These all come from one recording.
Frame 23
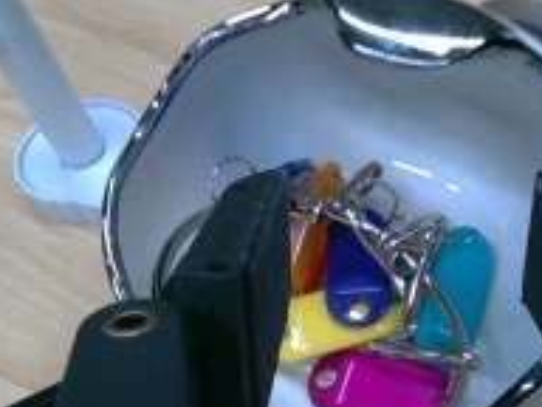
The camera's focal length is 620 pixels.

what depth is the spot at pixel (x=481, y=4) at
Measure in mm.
Around 313 millimetres.

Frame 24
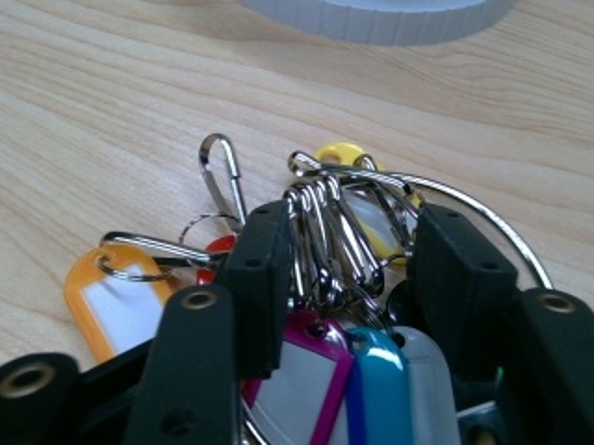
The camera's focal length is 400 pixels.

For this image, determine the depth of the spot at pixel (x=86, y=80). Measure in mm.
Somewhere near 148 millimetres.

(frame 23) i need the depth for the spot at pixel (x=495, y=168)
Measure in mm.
Roughly 189 millimetres.

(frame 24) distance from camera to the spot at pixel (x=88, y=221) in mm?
Close to 121 millimetres.

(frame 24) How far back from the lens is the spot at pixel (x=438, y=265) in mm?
Its depth is about 82 millimetres.

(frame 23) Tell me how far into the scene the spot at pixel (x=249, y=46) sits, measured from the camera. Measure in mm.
The depth is 176 millimetres.

